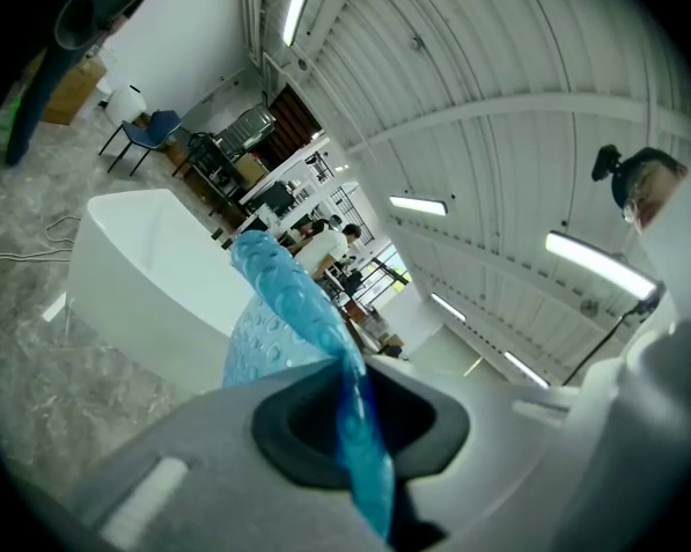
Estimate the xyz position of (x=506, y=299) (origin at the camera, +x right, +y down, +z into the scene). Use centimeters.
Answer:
(281.4, 41.9, 241.8)

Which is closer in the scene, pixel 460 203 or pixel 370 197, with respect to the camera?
pixel 460 203

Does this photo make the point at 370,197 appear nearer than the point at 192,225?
No

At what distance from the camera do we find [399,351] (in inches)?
214.57

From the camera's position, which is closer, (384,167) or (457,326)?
(384,167)

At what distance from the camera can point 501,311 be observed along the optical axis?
2744mm

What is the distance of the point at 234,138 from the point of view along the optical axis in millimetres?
2442

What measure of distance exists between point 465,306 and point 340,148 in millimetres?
4584

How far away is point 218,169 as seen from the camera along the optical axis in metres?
2.358

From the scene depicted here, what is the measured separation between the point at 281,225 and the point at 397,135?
2.573 meters

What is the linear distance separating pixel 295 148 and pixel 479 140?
13.575ft

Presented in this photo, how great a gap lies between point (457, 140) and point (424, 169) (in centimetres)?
77.7

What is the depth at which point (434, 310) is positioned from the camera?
570.3cm

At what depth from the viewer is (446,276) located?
13.304ft

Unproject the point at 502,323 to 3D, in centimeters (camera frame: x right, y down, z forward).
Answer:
(333.7, 102.6, 291.6)

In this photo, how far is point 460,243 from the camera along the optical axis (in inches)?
100.30

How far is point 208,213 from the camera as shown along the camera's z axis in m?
2.394
